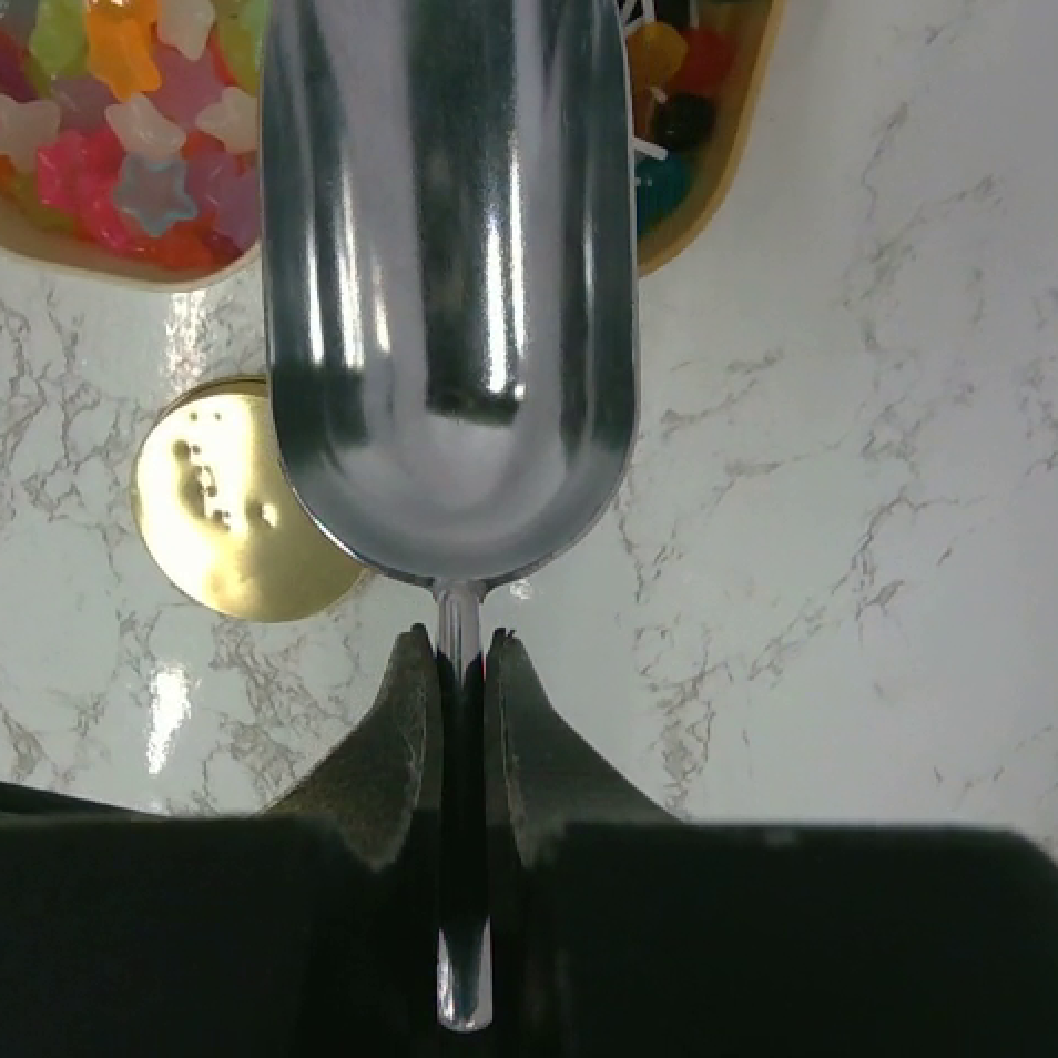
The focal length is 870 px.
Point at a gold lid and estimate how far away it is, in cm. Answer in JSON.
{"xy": [222, 522], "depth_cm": 28.4}
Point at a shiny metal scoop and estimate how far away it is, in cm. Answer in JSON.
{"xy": [444, 154], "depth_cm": 11.6}
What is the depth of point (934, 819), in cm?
33.0
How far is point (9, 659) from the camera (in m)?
0.33
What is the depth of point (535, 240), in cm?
12.0
